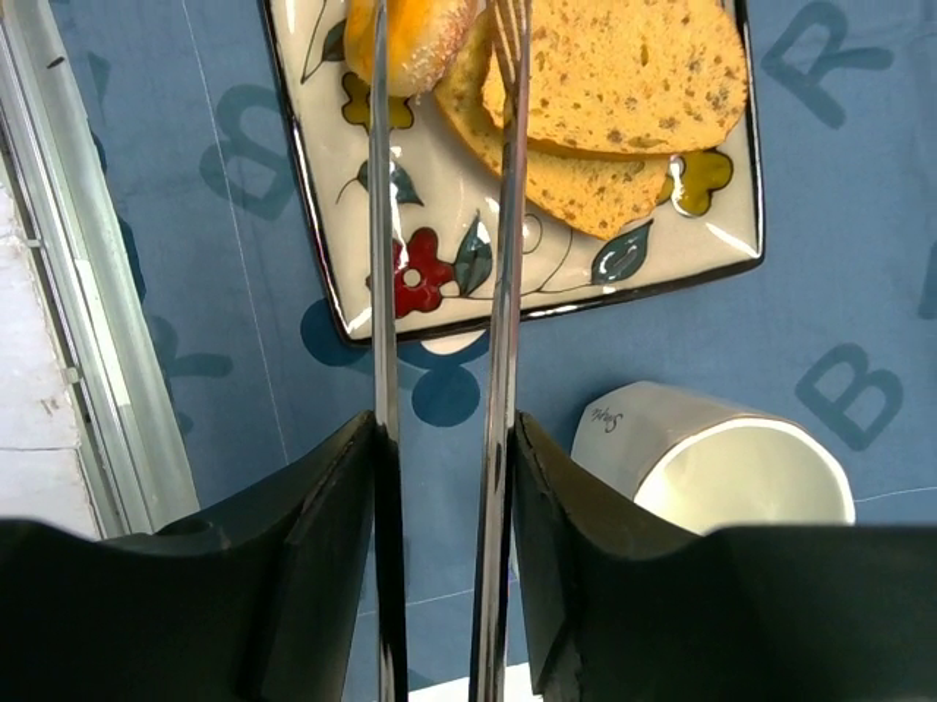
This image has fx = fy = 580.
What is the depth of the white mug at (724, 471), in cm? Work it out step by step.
Real size: about 11.3 cm
Endpoints: (579, 427), (856, 511)
Apparent size = sqrt((856 - 579)^2 + (511 - 427)^2) = 289 px
Distance from the camera = focal length * real size / apparent size = 580 * 11.3 / 289 = 22.7 cm
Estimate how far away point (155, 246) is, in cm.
26.8
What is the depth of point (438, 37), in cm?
20.0
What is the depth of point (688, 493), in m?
0.282
